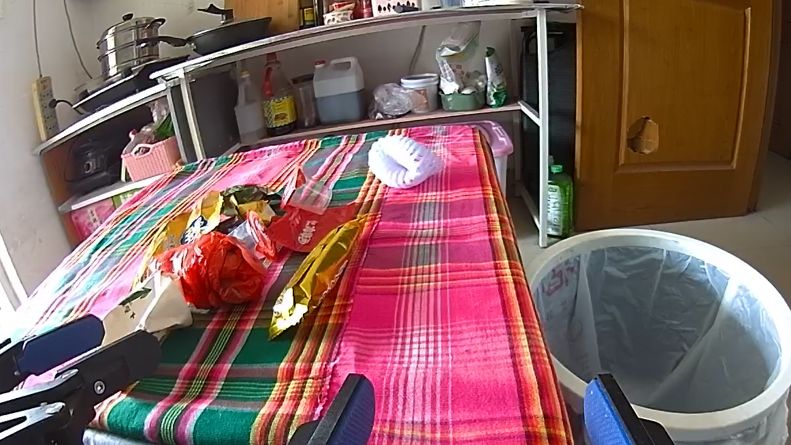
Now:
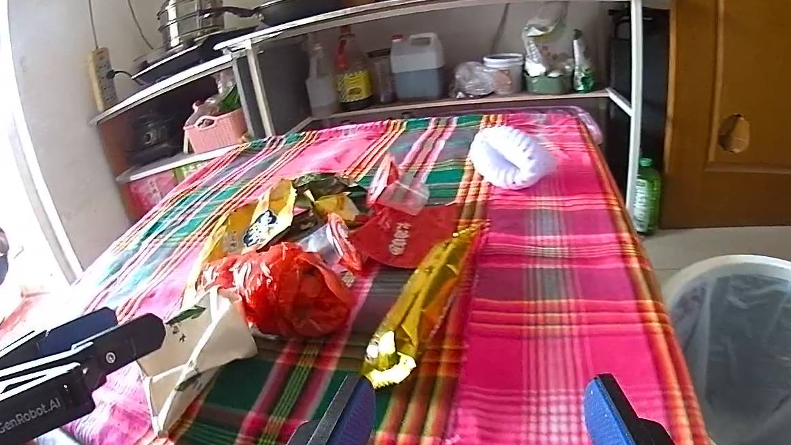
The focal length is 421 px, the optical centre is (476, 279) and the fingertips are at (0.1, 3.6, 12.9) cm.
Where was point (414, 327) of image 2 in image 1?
[309, 285]
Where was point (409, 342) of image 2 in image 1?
[304, 296]
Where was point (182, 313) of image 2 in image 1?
[131, 295]
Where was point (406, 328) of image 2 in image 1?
[303, 286]
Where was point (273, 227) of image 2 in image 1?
[205, 228]
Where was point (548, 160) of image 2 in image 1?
[435, 162]
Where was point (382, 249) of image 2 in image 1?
[292, 239]
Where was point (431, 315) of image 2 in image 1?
[323, 278]
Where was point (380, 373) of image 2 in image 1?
[283, 320]
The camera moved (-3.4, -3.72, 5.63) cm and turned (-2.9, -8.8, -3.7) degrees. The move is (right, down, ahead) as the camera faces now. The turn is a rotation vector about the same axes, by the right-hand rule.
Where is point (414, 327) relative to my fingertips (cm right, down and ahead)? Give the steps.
Match in image 1: (309, 285)
Lens distortion: small
Corrected for the turn = (309, 285) rotated by (2.9, 8.8, 3.7) degrees = (381, 256)
Shift in y = 256 - 327 = -71 px
Pixels from centre = 256 - 279 = -23 px
Depth = (focal length * move down - pixels from centre * move ahead) / shift = (421 * (-3.72) - (-23) * 5.63) / (-71) = (-1566.12 - (-129.49)) / (-71) = -1436.63 / (-71) = 20.2 cm
Right of the camera = (x - centre x) * depth / focal length = (414 - 476) * 20.2 / 421 = -3.0 cm
Down from the camera = (y - centre y) * depth / focal length = (327 - 279) * 20.2 / 421 = 2.3 cm
From the fingertips = (right, down, depth) - fingertips = (-3.0, 2.3, 20.2) - (0.1, 3.6, 12.9) = (-3.1, -1.3, 7.3) cm
Between the fingers? no
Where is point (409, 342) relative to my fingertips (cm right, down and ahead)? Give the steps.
Match in image 1: (304, 296)
Lens distortion: small
Corrected for the turn = (304, 296) rotated by (2.9, 8.8, 3.7) degrees = (375, 266)
Shift in y = 266 - 342 = -76 px
Pixels from centre = 266 - 279 = -13 px
Depth = (focal length * move down - pixels from centre * move ahead) / shift = (421 * (-3.72) - (-13) * 5.63) / (-76) = (-1566.12 - (-73.19)) / (-76) = -1492.93 / (-76) = 19.6 cm
Right of the camera = (x - centre x) * depth / focal length = (409 - 476) * 19.6 / 421 = -3.1 cm
Down from the camera = (y - centre y) * depth / focal length = (342 - 279) * 19.6 / 421 = 2.9 cm
From the fingertips = (right, down, depth) - fingertips = (-3.1, 2.9, 19.6) - (0.1, 3.6, 12.9) = (-3.2, -0.7, 6.7) cm
Between the fingers? no
